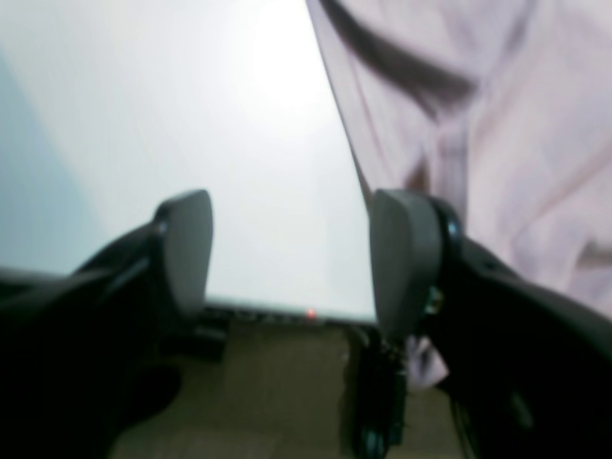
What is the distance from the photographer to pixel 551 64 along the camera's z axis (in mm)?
221

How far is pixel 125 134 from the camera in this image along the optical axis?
0.192 meters

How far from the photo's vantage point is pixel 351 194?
20.4 cm

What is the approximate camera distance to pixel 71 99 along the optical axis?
188mm

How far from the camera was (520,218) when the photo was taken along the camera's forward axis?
21.9 centimetres

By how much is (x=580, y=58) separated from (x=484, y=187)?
104mm

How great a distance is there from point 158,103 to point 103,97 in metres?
0.030

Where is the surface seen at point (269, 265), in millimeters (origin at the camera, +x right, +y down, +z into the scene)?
(-21, 21, 200)

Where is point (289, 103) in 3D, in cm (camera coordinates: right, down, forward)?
(-1.0, -7.3, 20.2)

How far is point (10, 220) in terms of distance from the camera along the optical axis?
0.603 ft

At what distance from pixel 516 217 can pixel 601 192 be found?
0.058 metres

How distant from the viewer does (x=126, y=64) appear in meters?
0.192

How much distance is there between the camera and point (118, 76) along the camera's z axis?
191 millimetres

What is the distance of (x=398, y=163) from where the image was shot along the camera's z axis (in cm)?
20.9

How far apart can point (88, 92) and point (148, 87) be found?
3.3 centimetres

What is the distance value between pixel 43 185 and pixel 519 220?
0.919 ft

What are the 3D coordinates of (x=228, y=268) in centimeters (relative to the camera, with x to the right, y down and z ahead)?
(-4.5, 2.2, 19.7)

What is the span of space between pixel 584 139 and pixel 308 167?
0.578 ft
